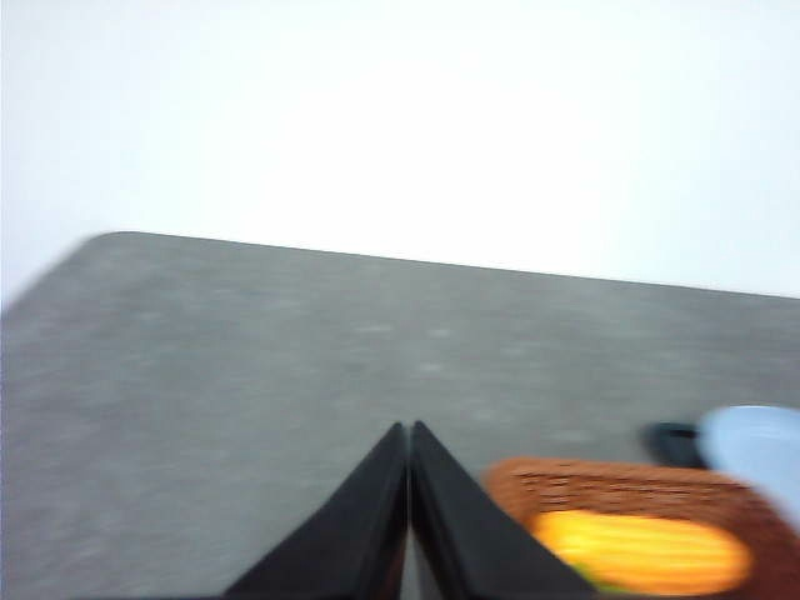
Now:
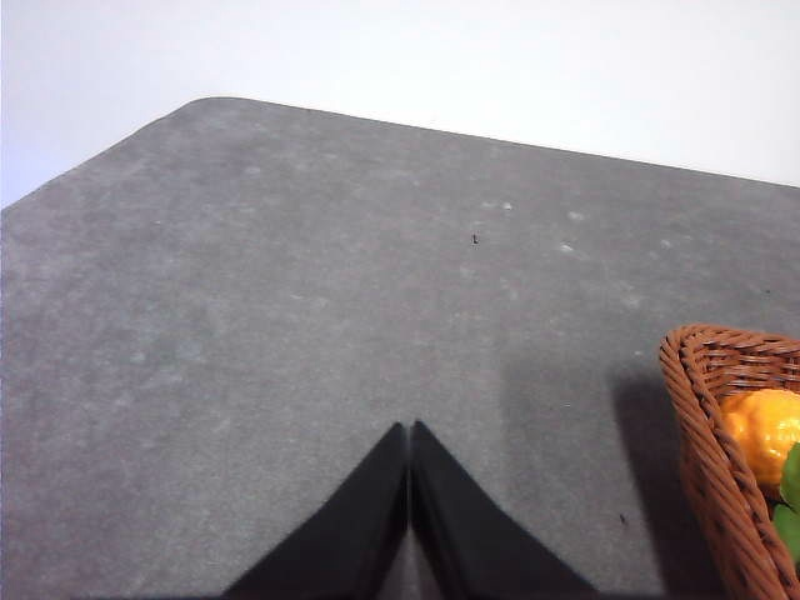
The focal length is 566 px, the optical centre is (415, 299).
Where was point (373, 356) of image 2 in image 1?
[267, 503]
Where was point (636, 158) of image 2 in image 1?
[491, 265]
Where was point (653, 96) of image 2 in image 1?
[498, 217]
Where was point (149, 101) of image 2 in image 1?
[38, 238]
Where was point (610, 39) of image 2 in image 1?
[458, 175]
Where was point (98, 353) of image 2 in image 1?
[22, 535]
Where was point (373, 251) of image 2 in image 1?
[264, 393]
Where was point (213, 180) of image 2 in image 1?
[111, 332]
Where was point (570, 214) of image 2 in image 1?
[435, 331]
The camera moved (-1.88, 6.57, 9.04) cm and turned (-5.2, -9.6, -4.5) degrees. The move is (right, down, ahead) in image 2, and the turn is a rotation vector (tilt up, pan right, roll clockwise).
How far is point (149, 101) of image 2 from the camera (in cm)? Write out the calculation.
Same point in image 1: (38, 238)
Lens distortion: small
Corrected for the turn = (38, 238) rotated by (5.2, 9.6, 4.5) degrees = (165, 169)
Parallax in y = 169 - 101 = 68 px
Pixels from centre = 169 - 299 = -130 px
Depth = (focal length · move down - pixels from centre · move ahead) / parallax = (566 · 6.57 - (-130) · 9.04) / 68 = (3718.62 - (-1175.2)) / 68 = 4893.82 / 68 = 72.0 cm
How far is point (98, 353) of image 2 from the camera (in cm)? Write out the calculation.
Same point in image 1: (22, 535)
Lens distortion: small
Corrected for the turn = (22, 535) rotated by (5.2, 9.6, 4.5) degrees = (145, 434)
Parallax in y = 434 - 353 = 81 px
Pixels from centre = 434 - 299 = 135 px
Depth = (focal length · move down - pixels from centre · move ahead) / parallax = (566 · 6.57 - 135 · 9.04) / 81 = (3718.62 - 1220.4) / 81 = 2498.22 / 81 = 30.8 cm
